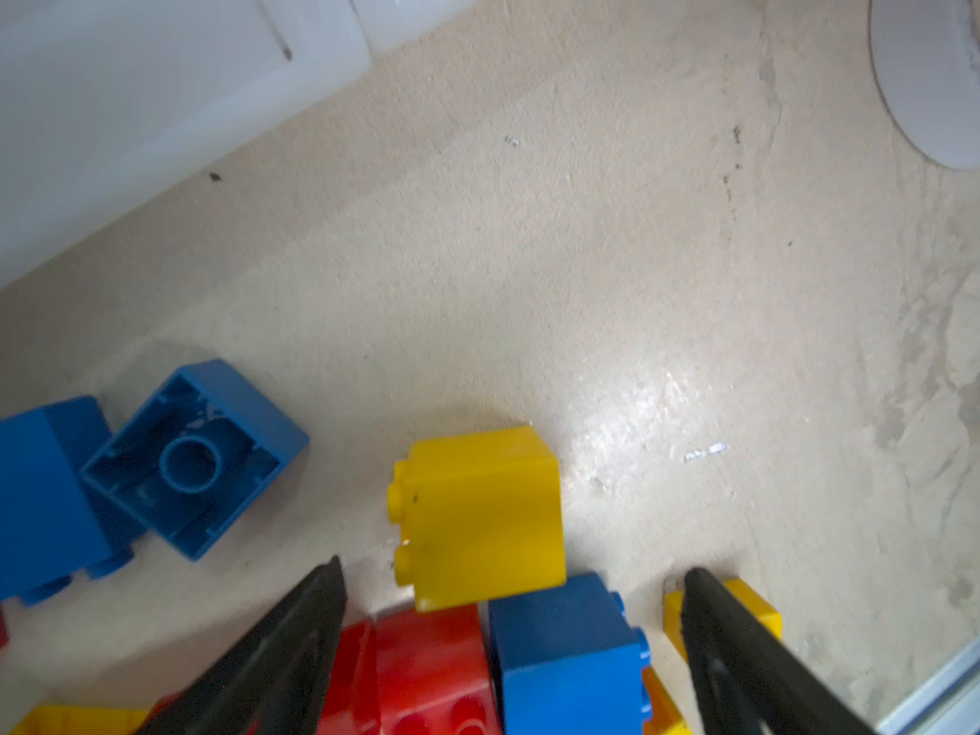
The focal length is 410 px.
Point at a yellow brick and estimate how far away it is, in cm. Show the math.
Position in the image: (481, 511)
Opposite edges: (399, 529), (561, 506)
Size in the image = √((561 − 399)² + (529 − 506)²) = 164 px
True size ≈ 4.1 cm
Distance = focal length × true size ÷ size in the image = 410 × 4.1 ÷ 164 = 10.2 cm
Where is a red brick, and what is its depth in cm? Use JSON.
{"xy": [428, 670], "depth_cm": 11.7}
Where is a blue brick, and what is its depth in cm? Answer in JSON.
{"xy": [565, 645], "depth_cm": 11.4}
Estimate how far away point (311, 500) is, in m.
0.127
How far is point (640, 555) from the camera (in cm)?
14.7
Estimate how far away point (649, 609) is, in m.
0.149
